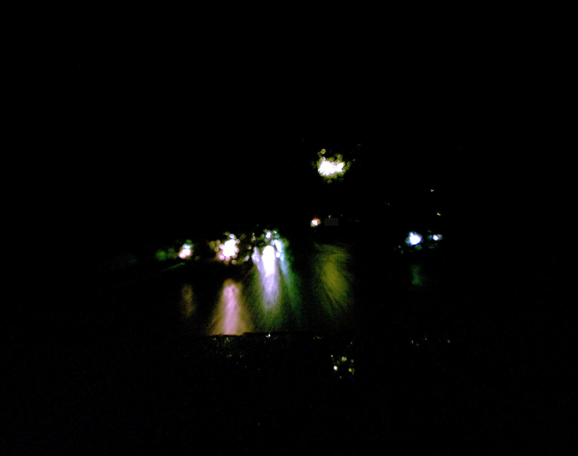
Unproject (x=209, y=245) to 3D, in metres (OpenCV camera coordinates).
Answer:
(-2.76, 0.52, 6.99)

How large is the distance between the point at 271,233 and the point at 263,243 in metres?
1.11

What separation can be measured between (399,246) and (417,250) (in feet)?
2.47

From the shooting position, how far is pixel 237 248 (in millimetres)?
7683

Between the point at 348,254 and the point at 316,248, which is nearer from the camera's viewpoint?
the point at 348,254

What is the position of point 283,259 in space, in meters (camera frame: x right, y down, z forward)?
(-0.35, 1.44, 10.05)

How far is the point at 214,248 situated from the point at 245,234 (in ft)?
7.04

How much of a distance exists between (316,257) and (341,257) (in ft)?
4.06

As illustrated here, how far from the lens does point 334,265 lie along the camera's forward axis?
810cm

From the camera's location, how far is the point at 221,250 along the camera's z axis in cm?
691

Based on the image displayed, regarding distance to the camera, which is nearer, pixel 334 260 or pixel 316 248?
pixel 334 260

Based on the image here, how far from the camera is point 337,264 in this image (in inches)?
323

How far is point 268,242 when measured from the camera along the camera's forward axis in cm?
1752

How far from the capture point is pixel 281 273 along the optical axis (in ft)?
23.2

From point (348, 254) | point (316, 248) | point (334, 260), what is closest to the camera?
point (334, 260)

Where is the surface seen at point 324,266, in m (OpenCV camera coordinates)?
(1.33, 1.43, 7.95)

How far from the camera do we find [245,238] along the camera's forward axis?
9014mm

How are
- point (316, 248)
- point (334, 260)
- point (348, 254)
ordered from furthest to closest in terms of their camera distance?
point (316, 248), point (348, 254), point (334, 260)

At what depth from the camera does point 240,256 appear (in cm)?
804

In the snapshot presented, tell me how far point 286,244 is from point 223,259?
36.4 feet

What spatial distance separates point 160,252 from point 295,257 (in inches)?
245

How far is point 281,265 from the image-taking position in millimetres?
8616
